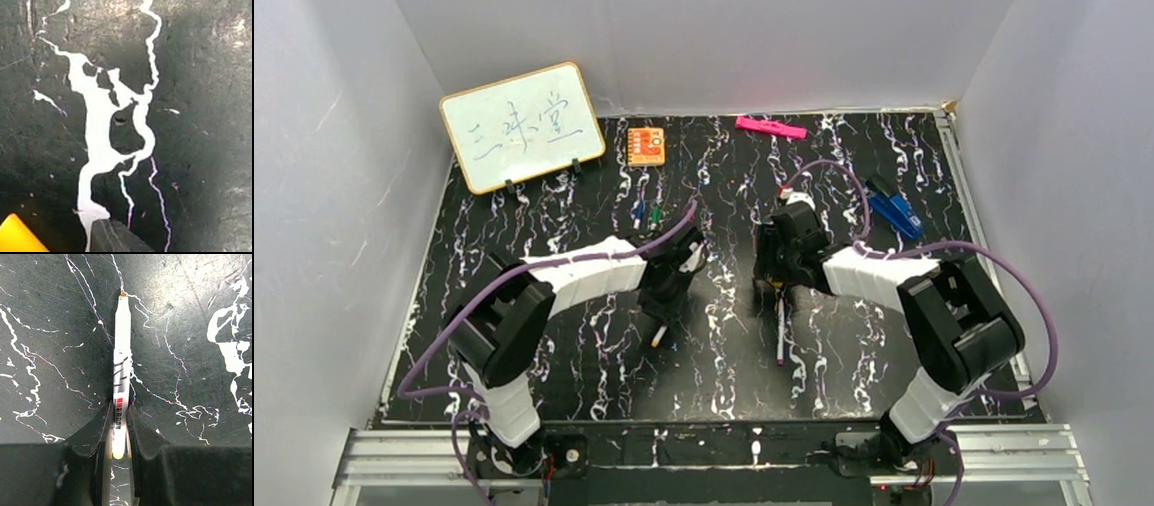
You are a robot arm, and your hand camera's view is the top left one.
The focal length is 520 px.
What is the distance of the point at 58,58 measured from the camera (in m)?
0.146

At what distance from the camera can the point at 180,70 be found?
0.144 metres

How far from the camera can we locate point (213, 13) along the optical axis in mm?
142

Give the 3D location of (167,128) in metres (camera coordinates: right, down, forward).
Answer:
(0.011, 0.001, 0.147)

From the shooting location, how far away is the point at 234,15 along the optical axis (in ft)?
0.465

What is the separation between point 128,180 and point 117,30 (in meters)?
0.042

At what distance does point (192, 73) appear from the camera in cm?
14.4

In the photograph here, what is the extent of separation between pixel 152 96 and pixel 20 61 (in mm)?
39

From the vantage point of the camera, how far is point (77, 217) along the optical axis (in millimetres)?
151

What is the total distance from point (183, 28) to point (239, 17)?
1.4cm

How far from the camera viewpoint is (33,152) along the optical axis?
0.491 ft

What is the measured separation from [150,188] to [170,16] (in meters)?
0.047

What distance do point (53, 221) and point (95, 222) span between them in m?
0.019

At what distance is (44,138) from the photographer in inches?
5.87

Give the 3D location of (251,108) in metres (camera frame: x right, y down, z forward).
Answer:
(0.032, -0.004, 0.145)

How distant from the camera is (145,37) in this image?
0.144m

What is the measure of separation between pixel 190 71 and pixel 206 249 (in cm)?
5.0

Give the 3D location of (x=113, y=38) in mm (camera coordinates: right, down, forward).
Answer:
(-4, -24, 144)
